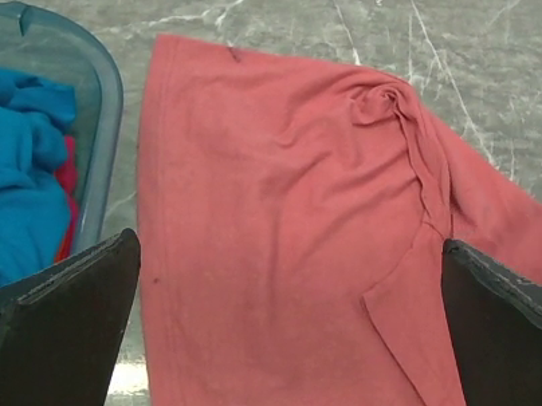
Find the distance between pixel (114, 327) and the camera. (in inches)
=> 5.3
Is the distance from the camera to pixel (219, 229) greater than the distance to pixel (476, 298)? Answer yes or no.
=> Yes.
How far does pixel (212, 310) lie from the point of view of this shot, in inches?
=> 15.4
Say how far pixel (219, 229) is from pixel (460, 8). (in inches)
=> 16.4
Depth of pixel (255, 290) from the viewer, in inches?
=> 15.9
What depth would a depth sensor at the camera report for pixel (460, 8), in inches?
=> 24.0
